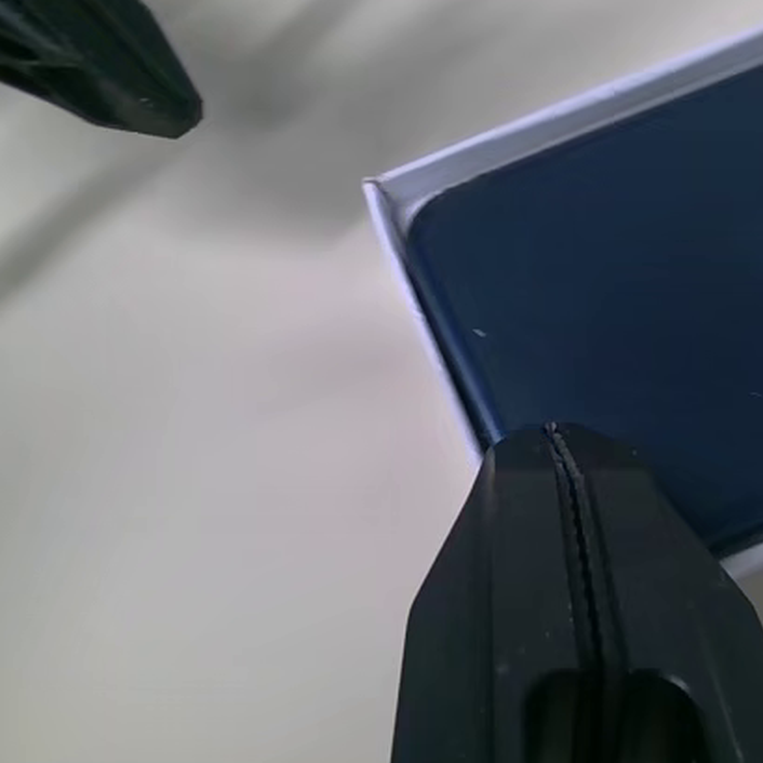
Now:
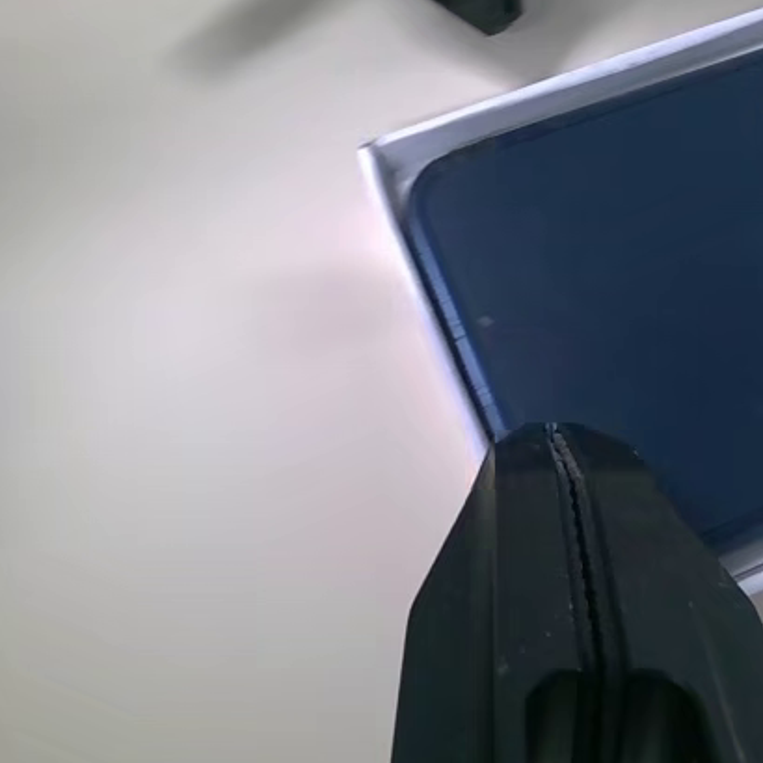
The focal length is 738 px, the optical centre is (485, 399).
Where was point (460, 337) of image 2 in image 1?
moved
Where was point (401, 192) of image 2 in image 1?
moved
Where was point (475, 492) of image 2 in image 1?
on the gripper
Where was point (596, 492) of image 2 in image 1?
on the gripper
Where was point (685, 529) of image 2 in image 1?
on the gripper
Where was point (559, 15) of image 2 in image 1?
hidden
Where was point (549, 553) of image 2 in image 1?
on the gripper
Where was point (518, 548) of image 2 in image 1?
on the gripper
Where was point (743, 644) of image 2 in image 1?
on the gripper
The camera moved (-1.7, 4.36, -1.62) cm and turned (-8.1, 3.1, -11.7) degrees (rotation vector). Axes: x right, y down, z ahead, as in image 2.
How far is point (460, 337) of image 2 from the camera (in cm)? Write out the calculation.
Match in image 1: it moved, so can't triangulate
Estimated depth ≈ 11.3 cm
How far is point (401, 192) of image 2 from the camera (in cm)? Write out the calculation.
Match in image 1: it moved, so can't triangulate
Estimated depth ≈ 12.3 cm
